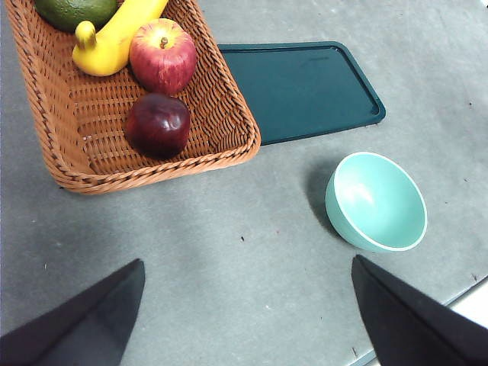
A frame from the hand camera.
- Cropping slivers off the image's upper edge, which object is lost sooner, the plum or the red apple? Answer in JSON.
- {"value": "the red apple"}
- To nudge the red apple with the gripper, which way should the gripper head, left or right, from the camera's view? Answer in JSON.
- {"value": "left"}
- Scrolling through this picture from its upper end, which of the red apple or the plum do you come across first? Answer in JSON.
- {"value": "the red apple"}
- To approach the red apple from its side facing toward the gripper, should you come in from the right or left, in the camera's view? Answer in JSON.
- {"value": "right"}
